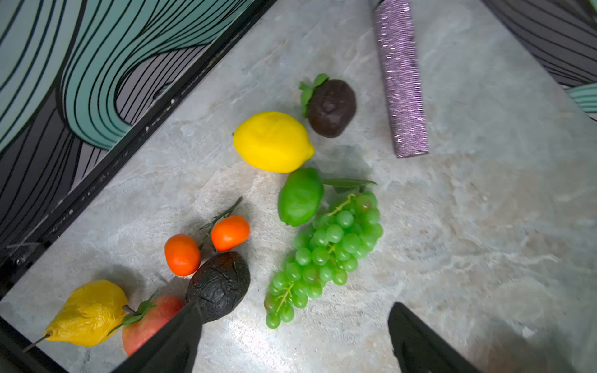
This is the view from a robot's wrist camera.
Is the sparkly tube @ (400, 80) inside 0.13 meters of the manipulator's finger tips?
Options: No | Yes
No

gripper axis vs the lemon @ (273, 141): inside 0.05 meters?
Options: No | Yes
Yes

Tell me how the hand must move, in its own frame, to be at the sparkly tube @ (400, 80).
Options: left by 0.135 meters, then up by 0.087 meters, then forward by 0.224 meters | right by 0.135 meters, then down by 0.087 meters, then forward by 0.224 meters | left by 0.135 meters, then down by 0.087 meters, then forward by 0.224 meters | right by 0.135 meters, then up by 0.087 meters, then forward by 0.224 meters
right by 0.135 meters, then up by 0.087 meters, then forward by 0.224 meters

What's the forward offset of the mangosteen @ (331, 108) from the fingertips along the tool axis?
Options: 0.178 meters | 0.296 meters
0.178 meters

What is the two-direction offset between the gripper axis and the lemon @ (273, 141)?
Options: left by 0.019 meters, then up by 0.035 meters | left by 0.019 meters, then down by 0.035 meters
left by 0.019 meters, then up by 0.035 meters

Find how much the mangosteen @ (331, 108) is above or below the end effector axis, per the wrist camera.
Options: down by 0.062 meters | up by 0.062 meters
up by 0.062 meters

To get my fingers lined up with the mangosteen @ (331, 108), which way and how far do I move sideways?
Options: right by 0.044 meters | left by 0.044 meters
right by 0.044 meters

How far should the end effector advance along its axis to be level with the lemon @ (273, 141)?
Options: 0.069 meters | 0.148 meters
0.148 meters

